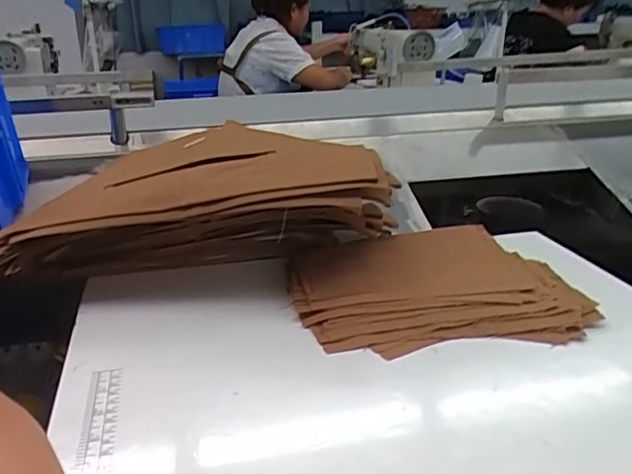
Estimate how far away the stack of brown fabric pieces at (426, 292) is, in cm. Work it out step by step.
Endpoints: (299, 320), (584, 294)
Real size ≈ 27.7 cm
Apparent size = √((584 − 299)² + (320 − 294)²) = 286 px
Focal length ≈ 530 px
Depth = focal length × real size / apparent size = 530 × 27.7 / 286 = 51.3 cm
